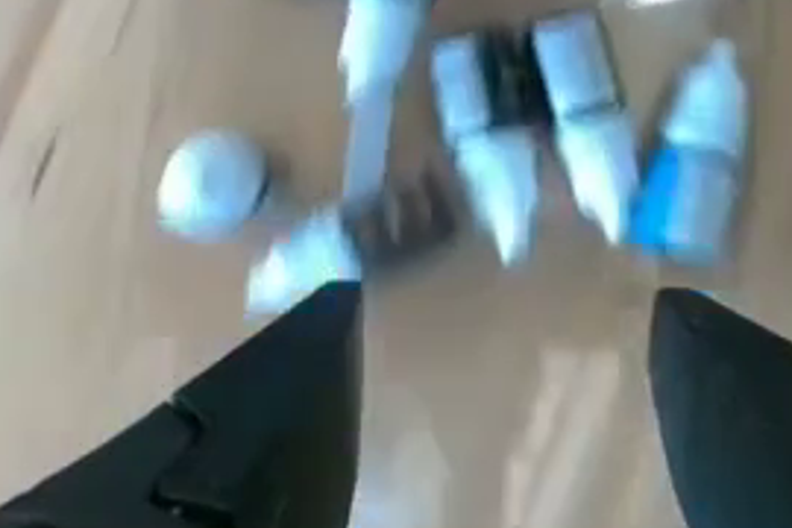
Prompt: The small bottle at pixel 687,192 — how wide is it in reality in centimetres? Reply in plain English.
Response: Probably around 1.9 centimetres.

